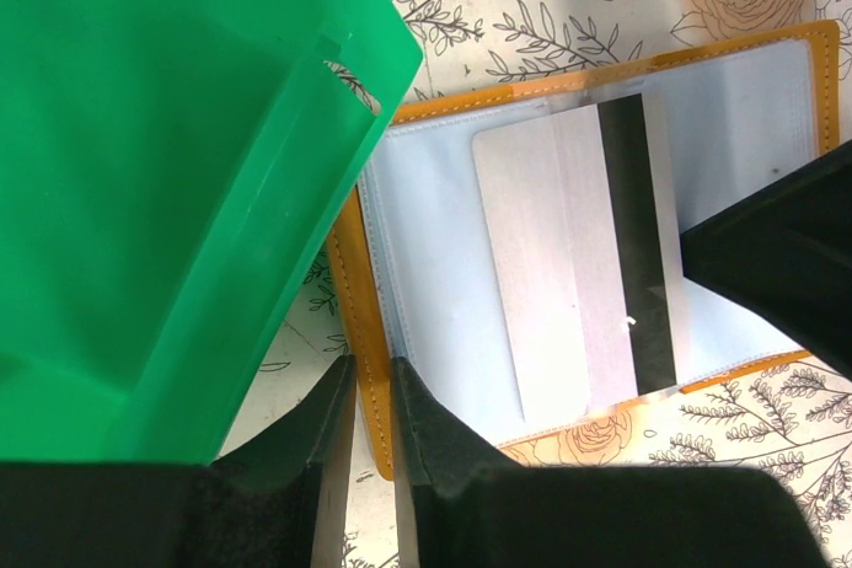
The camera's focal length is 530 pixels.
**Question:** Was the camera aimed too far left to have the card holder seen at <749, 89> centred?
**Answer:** Yes.

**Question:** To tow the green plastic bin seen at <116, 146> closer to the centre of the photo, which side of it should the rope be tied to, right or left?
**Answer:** Right.

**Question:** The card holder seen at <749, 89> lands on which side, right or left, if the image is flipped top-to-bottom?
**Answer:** Right.

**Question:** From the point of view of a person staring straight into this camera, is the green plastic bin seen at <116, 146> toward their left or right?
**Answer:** Right.

